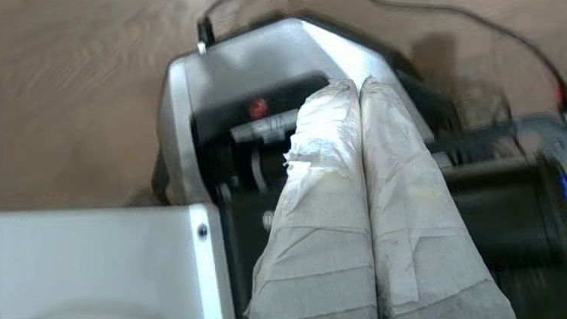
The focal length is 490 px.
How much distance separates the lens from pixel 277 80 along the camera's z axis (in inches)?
29.75

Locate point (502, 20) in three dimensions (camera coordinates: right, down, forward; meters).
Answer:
(0.394, -0.251, 0.842)

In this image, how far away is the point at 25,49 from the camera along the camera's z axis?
46.61 inches

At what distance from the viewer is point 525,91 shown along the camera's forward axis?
0.884 metres

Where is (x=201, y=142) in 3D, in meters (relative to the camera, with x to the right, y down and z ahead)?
(-0.139, -0.030, 0.845)

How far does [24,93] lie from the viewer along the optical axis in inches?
48.86

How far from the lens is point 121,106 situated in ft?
3.852

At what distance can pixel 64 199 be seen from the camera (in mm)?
1356

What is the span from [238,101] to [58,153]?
0.716 metres

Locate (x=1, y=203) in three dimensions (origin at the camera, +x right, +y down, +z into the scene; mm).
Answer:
(-797, 123, 1436)

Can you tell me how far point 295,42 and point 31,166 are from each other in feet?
3.103

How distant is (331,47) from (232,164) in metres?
0.268

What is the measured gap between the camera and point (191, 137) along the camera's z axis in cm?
84.3

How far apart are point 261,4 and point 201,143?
0.324 m

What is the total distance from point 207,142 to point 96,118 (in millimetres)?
493

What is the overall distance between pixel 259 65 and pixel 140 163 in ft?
1.937

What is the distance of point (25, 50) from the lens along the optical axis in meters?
1.186

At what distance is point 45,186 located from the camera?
135.6 centimetres
